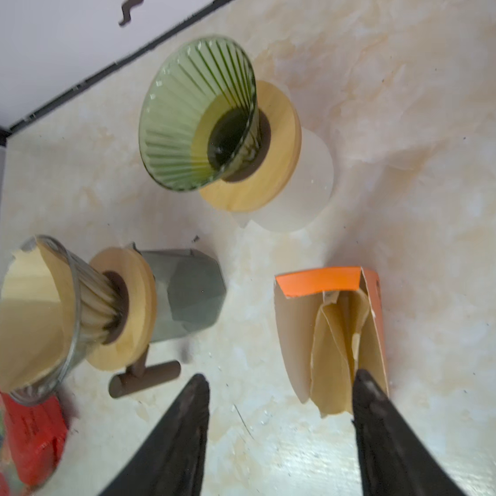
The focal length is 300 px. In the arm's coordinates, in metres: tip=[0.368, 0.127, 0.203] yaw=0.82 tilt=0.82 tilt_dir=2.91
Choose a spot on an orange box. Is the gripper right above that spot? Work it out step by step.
Orange box: pixel (327, 300)
Going straight down, the gripper lands at: (351, 341)
Offset right in the image ≈ -0.010 m
Offset up in the image ≈ 0.022 m
Image right, in the arm's axes = (cos(yaw), sin(yaw)) = (cos(0.82), sin(0.82)) = (0.682, 0.731)
Image up, in the arm's axes = (-sin(yaw), cos(yaw)) = (-0.731, 0.682)
Move = offset right × image right + offset up × image up = -0.010 × (0.682, 0.731) + 0.022 × (-0.731, 0.682) = (-0.023, 0.008) m
Target = tip + move = (0.368, 0.127) + (-0.023, 0.008) = (0.345, 0.135) m
Length of the move = √((-0.023)² + 0.008²) = 0.024 m
Lined up (within 0.02 m)? 0.024 ≥ 0.02, so no
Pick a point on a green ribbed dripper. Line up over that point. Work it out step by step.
Green ribbed dripper: pixel (198, 131)
Going straight down, the gripper lands at: (351, 341)
Offset right in the image ≈ -0.109 m
Offset up in the image ≈ 0.145 m
Image right, in the arm's axes = (cos(yaw), sin(yaw)) = (cos(0.82), sin(0.82)) = (0.682, 0.731)
Image up, in the arm's axes = (-sin(yaw), cos(yaw)) = (-0.731, 0.682)
Move = offset right × image right + offset up × image up = -0.109 × (0.682, 0.731) + 0.145 × (-0.731, 0.682) = (-0.180, 0.019) m
Target = tip + move = (0.368, 0.127) + (-0.180, 0.019) = (0.188, 0.146) m
Length of the move = √((-0.180)² + 0.019²) = 0.181 m
Lined up already (within 0.02 m)? 0.181 ≥ 0.02, so no
